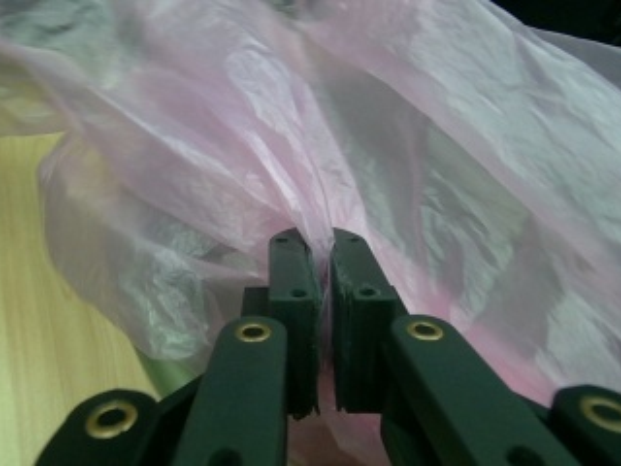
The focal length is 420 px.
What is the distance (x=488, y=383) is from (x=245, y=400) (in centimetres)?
3.3

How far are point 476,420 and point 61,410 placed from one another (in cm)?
28.6

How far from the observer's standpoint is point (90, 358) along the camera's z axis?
11.13 inches

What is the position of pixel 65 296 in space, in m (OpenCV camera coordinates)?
(-0.187, 0.048, 0.307)

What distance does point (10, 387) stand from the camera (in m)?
0.256

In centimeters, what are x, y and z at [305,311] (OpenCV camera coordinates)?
(-0.1, 1.4, 7.7)

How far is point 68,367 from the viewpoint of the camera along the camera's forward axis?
0.902 feet

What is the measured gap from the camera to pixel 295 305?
0.076 m

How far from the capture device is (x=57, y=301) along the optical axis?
302 millimetres

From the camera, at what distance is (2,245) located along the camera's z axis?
12.59 inches

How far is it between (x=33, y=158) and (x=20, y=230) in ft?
0.309

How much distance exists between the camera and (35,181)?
0.372 meters

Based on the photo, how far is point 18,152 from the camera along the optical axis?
38.9 cm

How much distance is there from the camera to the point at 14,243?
0.324m

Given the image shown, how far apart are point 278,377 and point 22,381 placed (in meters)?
0.283

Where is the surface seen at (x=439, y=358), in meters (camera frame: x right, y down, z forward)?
(0.019, 0.019, 0.064)
